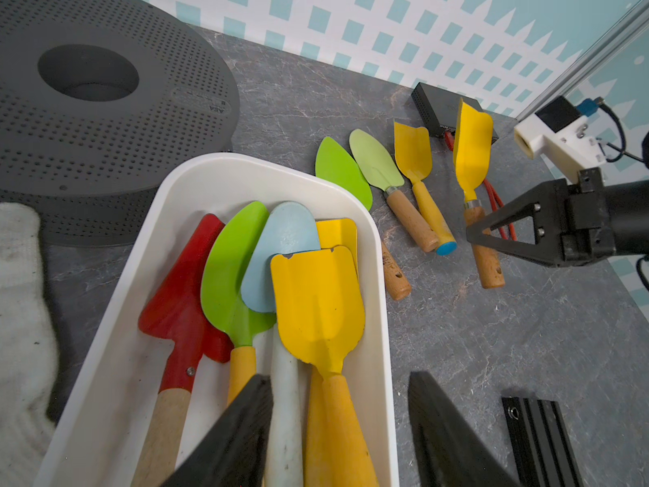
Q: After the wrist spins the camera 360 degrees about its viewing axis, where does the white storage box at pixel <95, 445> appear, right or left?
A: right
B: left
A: B
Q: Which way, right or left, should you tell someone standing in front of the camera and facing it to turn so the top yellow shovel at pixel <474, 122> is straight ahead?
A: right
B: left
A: B
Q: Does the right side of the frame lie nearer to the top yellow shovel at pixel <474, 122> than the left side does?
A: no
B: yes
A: B
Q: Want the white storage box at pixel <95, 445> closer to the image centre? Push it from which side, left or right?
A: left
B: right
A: A
